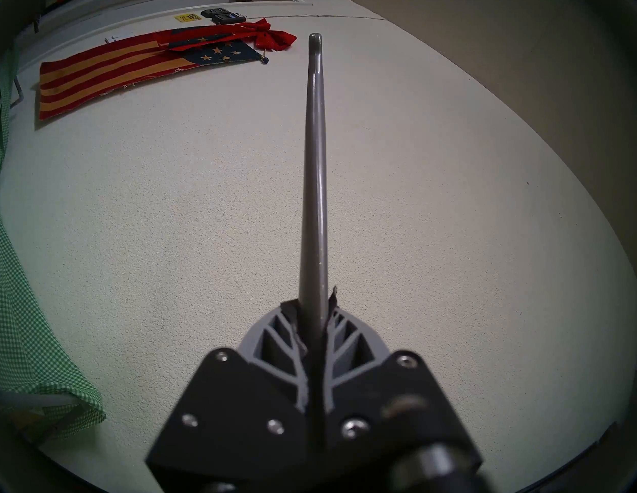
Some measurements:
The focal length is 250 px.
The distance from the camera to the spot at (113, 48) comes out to 618 mm.
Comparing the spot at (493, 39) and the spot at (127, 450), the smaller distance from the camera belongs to the spot at (127, 450).
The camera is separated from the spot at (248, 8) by 1018 mm.
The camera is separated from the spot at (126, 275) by 372 mm.
